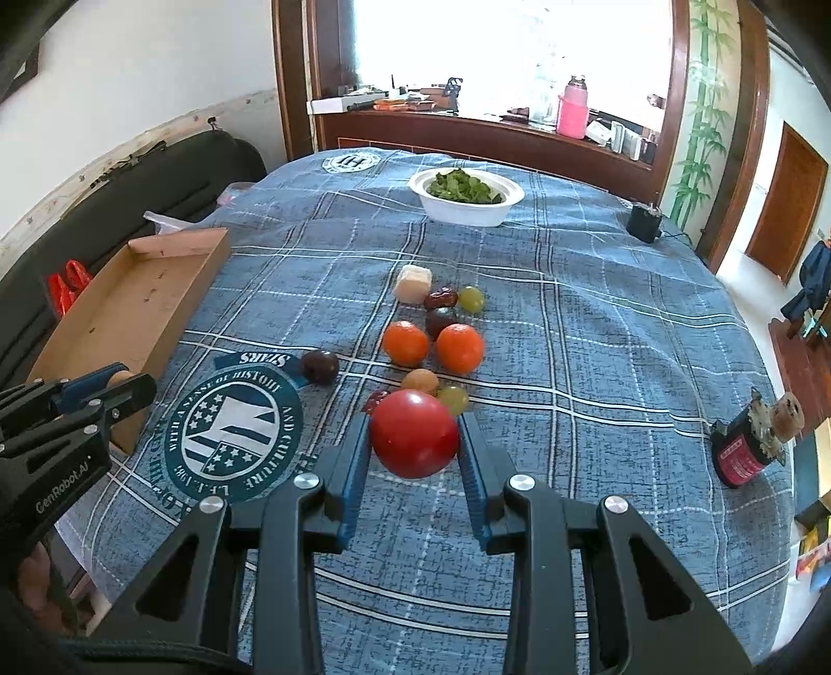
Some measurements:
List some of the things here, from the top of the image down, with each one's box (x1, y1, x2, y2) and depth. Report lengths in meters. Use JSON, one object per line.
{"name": "pink bottle", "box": [556, 76, 589, 139], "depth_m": 0.569}
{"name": "white bowl", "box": [408, 168, 525, 227], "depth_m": 0.360}
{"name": "green lettuce", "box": [426, 169, 505, 205], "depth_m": 0.372}
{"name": "beige cube", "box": [394, 264, 432, 305], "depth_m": 0.276}
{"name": "green grape", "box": [458, 286, 485, 314], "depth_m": 0.274}
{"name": "dark purple grape", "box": [423, 287, 458, 310], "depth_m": 0.273}
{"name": "dark purple grape", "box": [425, 307, 460, 341], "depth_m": 0.248}
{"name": "dark purple grape", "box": [301, 349, 339, 385], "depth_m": 0.218}
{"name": "green grape", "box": [437, 386, 470, 416], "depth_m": 0.201}

